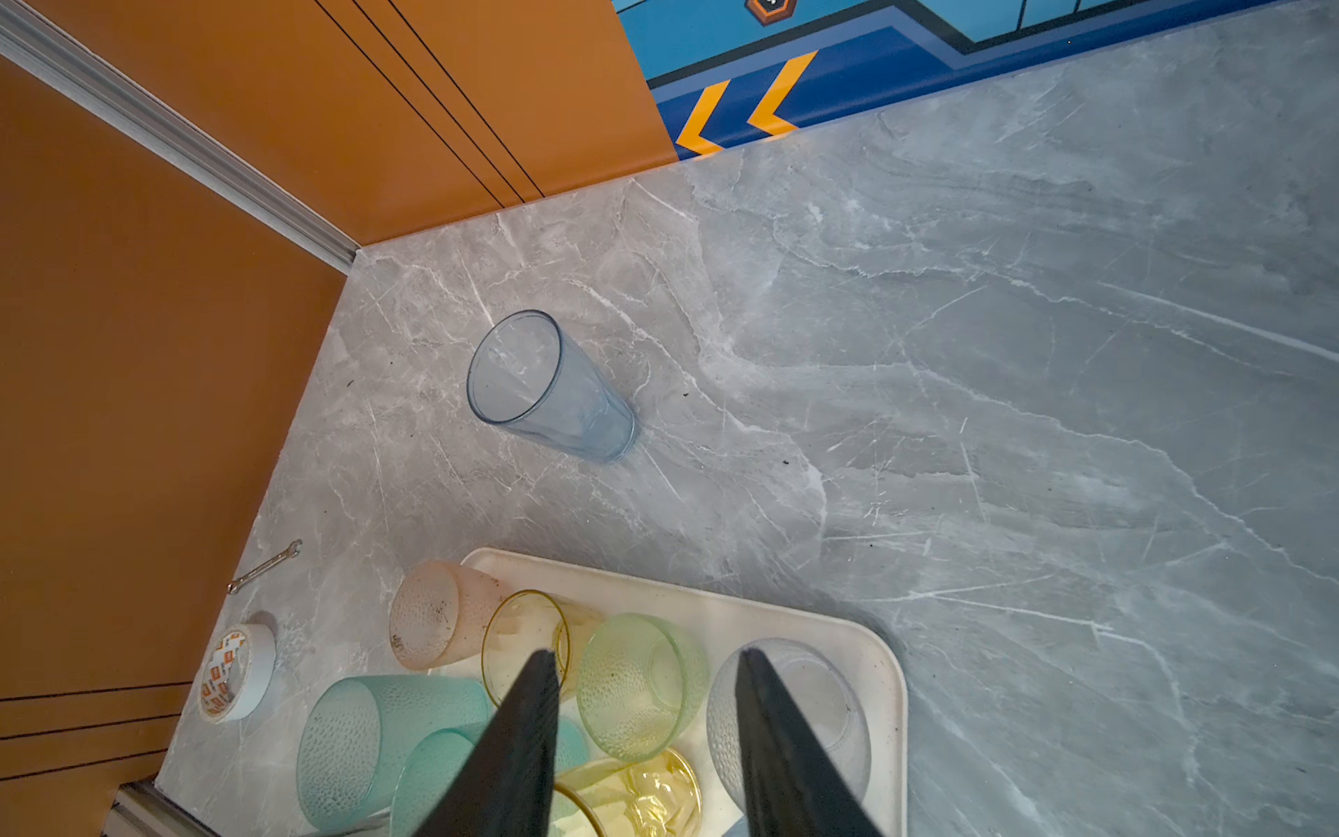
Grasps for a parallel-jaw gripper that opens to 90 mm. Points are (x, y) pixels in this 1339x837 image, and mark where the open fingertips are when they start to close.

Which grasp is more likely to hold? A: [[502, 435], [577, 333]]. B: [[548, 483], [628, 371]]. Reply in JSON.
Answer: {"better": "A", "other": "misses"}

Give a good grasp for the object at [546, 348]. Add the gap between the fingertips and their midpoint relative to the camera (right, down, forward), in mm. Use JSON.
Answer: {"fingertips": [[506, 437], [573, 331]], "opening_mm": 90, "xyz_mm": [-86, -15, 355]}

